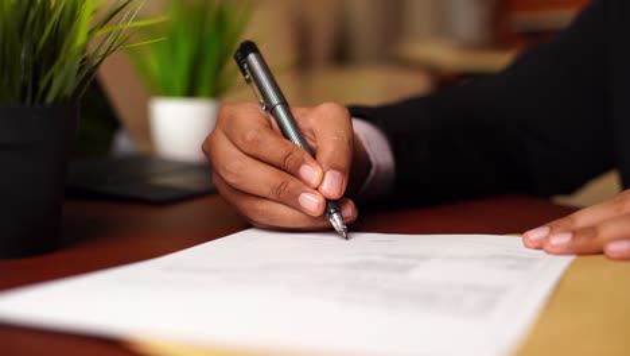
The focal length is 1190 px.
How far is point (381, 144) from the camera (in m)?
0.846
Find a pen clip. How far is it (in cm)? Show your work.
Location: (253, 88)
Endpoints: (242, 64), (267, 111)
Size in the image = sqrt((267 - 242)**2 + (111 - 64)**2) = 53 px
Actual size ~ 3.5 cm
Distance from the camera = focal length * actual size / size in the image = 1190 * 3.5 / 53 = 78.6 cm
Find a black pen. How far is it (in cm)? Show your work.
Location: (279, 112)
Endpoints: (241, 43), (346, 238)
Size in the image = sqrt((346 - 241)**2 + (238 - 43)**2) = 221 px
Actual size ~ 14.1 cm
Distance from the camera = focal length * actual size / size in the image = 1190 * 14.1 / 221 = 75.9 cm
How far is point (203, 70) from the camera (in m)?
1.051
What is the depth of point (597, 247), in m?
0.646
